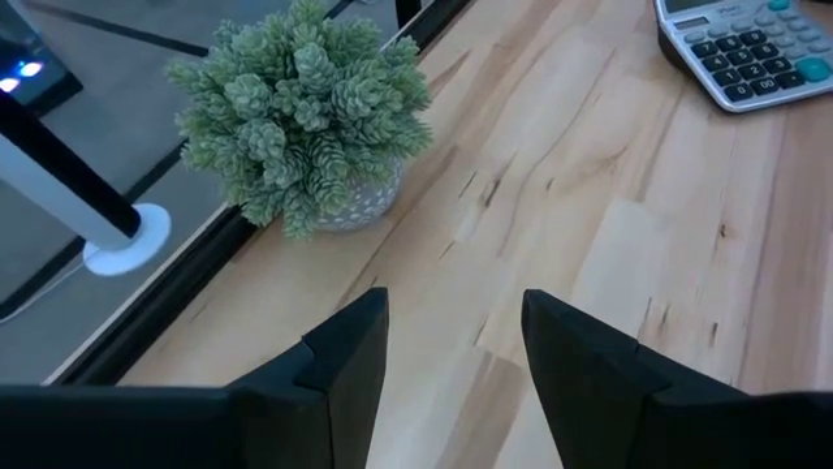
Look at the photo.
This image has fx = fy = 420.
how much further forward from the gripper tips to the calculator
Looks like 0.297 m.

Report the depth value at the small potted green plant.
About 0.222 m.

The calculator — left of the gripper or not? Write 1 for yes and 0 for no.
0

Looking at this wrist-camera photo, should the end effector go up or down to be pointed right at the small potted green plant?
Shift up.

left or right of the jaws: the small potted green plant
Hmm, left.

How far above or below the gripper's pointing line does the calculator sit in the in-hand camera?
Just 0.085 m up.

